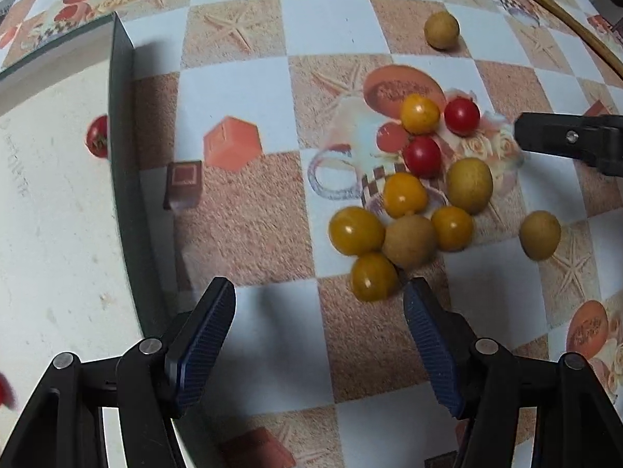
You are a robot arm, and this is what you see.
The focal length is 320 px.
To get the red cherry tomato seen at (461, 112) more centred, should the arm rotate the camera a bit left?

no

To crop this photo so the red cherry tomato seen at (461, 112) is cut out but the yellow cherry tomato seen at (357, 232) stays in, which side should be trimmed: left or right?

right

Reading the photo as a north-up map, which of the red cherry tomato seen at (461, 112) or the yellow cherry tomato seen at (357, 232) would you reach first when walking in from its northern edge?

the red cherry tomato

